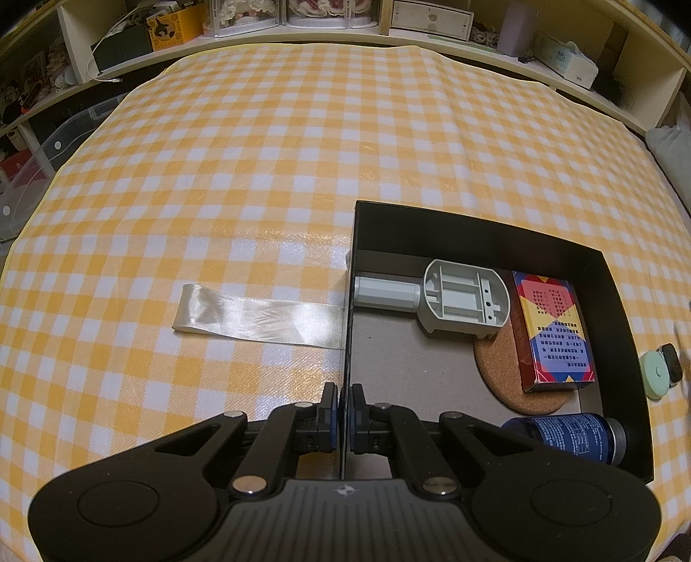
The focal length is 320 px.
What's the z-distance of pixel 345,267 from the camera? Looks like 235 millimetres.
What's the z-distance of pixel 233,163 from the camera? Looks like 273 millimetres.
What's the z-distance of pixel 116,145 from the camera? Looks like 281 millimetres.
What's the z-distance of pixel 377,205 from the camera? Looks like 180 millimetres.
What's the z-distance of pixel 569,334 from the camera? Looks like 194 millimetres.
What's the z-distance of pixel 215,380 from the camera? Looks like 191 millimetres.
